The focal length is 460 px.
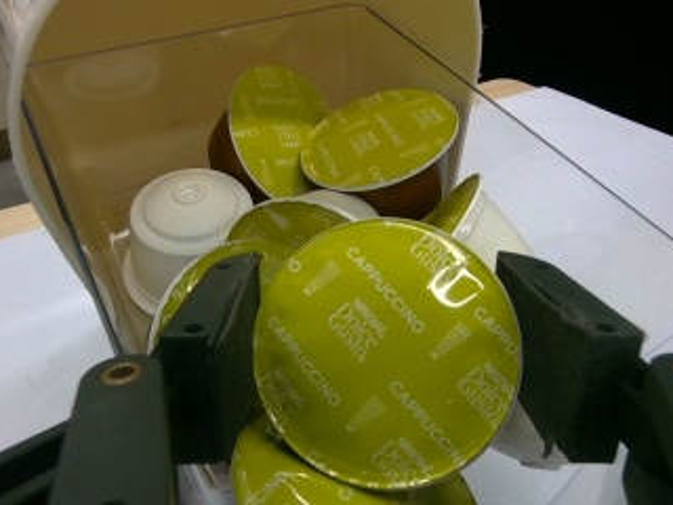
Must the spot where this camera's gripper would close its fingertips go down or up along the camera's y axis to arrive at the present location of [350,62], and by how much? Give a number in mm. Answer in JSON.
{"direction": "up", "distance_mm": 84}

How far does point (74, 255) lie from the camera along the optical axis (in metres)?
0.102

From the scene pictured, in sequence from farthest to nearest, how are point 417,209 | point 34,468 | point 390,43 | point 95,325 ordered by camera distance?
point 95,325
point 390,43
point 417,209
point 34,468

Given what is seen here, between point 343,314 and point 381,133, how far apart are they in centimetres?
8.5

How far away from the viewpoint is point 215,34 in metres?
0.166

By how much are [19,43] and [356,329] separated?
0.254 feet

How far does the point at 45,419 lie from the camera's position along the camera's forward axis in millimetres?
241

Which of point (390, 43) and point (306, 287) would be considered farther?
point (390, 43)

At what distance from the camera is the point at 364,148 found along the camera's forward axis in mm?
144

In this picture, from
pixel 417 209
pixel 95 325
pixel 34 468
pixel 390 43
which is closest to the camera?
pixel 34 468

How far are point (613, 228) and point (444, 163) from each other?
11.20 inches

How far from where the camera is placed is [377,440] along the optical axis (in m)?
0.074

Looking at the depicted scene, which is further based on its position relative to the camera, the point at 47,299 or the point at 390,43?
the point at 47,299

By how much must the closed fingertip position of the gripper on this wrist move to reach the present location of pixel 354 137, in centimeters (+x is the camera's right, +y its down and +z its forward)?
(-0.5, -4.5, 3.6)

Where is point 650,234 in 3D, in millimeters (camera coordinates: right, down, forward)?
(241, -14, 345)

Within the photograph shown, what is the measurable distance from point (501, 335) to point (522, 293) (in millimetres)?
14

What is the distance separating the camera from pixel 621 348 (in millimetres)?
68

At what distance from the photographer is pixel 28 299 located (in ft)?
1.027

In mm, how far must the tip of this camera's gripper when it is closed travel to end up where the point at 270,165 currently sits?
60

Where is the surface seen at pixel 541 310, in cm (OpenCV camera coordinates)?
(3.7, 1.0, 8.2)

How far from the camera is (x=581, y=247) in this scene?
0.336 metres

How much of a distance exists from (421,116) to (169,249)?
0.088 m

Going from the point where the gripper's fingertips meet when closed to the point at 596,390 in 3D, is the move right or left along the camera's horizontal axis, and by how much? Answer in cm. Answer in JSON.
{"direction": "right", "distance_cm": 3.0}

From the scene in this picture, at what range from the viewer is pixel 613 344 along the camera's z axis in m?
0.068

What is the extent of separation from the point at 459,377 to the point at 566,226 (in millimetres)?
327

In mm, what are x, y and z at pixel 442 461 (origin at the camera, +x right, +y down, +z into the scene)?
(17, 34, 73)

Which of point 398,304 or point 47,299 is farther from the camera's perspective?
point 47,299
